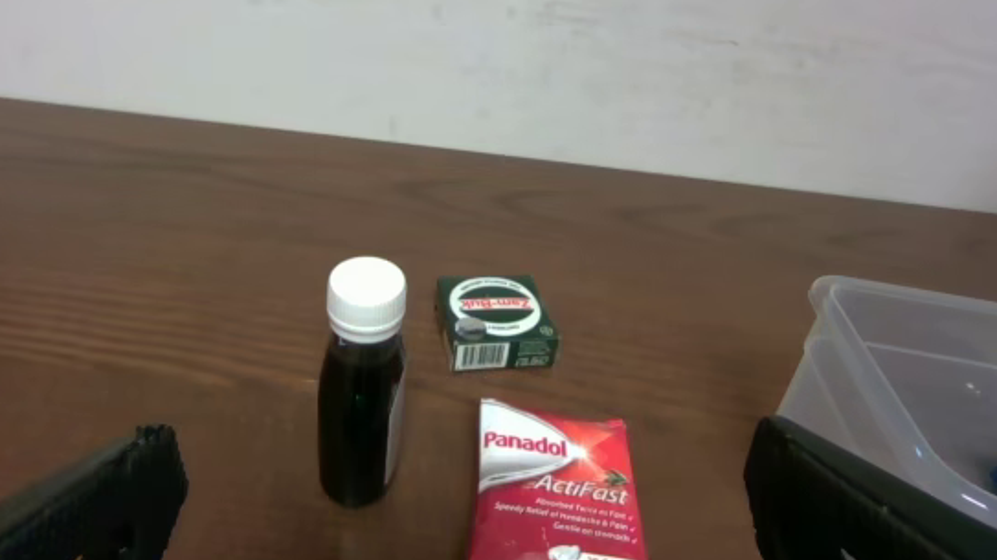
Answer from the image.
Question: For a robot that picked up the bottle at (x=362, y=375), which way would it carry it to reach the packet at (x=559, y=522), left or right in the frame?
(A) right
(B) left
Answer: A

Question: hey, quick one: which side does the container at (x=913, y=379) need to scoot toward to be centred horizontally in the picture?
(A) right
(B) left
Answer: B

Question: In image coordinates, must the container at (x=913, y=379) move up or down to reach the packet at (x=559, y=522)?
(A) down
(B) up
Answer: A

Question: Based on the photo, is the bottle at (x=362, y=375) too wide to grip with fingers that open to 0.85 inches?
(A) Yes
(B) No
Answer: A

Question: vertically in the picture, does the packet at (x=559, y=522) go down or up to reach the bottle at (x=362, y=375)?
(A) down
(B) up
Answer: B

